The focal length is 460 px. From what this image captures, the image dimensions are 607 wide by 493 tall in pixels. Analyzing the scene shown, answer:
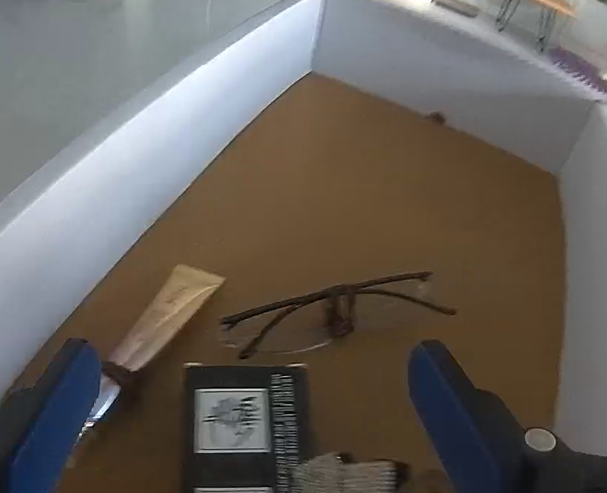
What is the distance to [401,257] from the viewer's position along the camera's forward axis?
0.31 m

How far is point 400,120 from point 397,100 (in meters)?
0.03

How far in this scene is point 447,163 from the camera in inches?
15.07

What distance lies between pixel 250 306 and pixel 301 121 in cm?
18.8

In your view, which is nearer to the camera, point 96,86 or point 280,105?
point 280,105

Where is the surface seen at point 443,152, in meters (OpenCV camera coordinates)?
(0.127, -0.083, 0.392)

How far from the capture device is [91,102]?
1307 mm

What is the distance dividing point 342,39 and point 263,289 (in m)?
0.27

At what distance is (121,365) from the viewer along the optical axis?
205 mm

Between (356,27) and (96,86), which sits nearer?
(356,27)

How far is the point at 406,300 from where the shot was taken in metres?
0.28

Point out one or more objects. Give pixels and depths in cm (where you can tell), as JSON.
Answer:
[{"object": "gold cosmetic tube", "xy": [177, 310], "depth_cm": 23.6}, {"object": "black flat pack", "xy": [247, 473]}, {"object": "white-walled box", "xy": [114, 162], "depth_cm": 22.1}]

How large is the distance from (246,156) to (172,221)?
8.5cm

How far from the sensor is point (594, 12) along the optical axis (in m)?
2.08

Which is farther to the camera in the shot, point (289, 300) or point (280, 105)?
point (280, 105)

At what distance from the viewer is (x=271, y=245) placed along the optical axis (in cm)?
29.5

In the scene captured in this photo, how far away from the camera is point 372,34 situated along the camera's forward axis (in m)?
0.39

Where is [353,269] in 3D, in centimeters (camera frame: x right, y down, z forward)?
(3.2, 1.5, 29.3)
